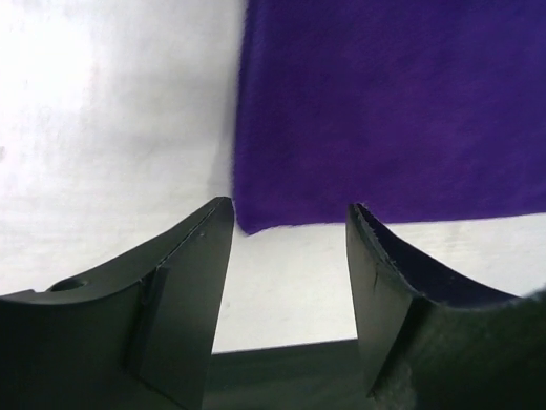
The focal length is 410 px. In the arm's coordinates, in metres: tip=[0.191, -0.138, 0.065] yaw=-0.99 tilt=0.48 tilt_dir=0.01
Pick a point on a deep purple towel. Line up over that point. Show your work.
Deep purple towel: pixel (440, 68)
Going straight down, the gripper lands at: (261, 146)
Error right in the picture ≈ 0.089 m
Error up in the picture ≈ 0.032 m
Picture right, in the arm's axes = (cos(yaw), sin(yaw)) = (cos(-0.99), sin(-0.99)) = (0.549, -0.836)
Picture up, in the arm's axes = (-sin(yaw), cos(yaw)) = (0.836, 0.549)
Move = error right × picture right + error up × picture up = 0.089 × (0.549, -0.836) + 0.032 × (0.836, 0.549) = (0.076, -0.057) m
Target = tip + move = (0.191, -0.138) + (0.076, -0.057) = (0.267, -0.195) m
Distance to move = √(0.076² + (-0.057)²) = 0.095 m
Lined up already (within 0.02 m)? 0.095 ≥ 0.02, so no
